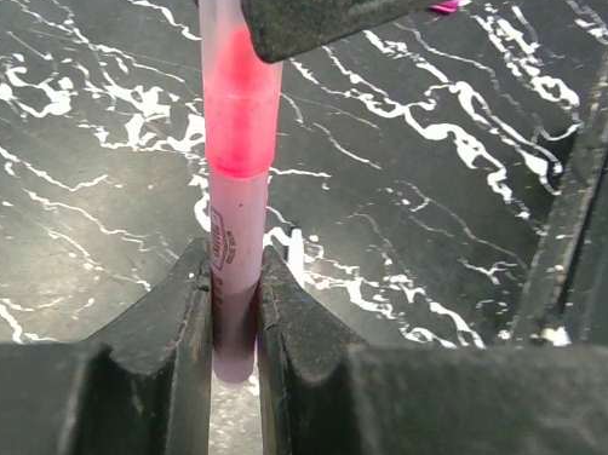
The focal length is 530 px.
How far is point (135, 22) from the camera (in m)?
0.332
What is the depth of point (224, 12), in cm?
7.0
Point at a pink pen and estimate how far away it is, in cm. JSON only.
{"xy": [240, 78], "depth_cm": 7.8}
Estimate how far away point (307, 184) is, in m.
0.330
